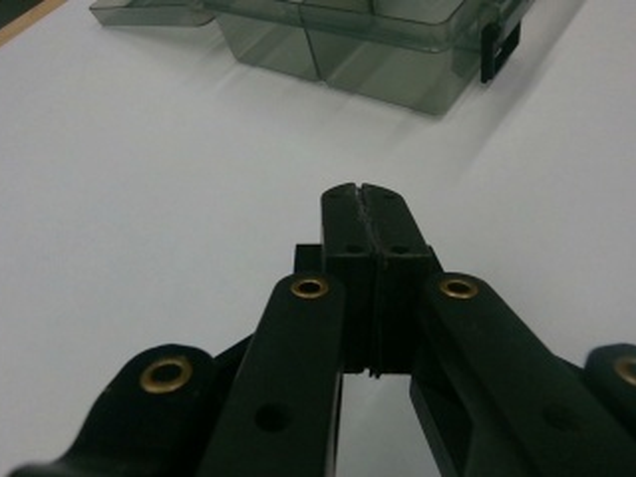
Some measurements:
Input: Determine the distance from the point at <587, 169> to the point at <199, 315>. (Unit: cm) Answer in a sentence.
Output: Measured point to point, the point at <587, 169> and the point at <199, 315> are 14.4 cm apart.
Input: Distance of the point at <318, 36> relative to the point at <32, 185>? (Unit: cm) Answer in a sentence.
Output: The 3D distance between the point at <32, 185> and the point at <318, 36> comes to 16.0 cm.
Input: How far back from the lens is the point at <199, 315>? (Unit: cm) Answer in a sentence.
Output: The range from the camera to the point at <199, 315> is 15.2 cm.
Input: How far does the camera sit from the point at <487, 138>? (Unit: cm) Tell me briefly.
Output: The depth at the point at <487, 138> is 16.6 cm.
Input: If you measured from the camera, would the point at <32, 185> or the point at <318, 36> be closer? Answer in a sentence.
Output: Weighing the point at <32, 185> against the point at <318, 36> for camera distance, the nearer is the point at <318, 36>.
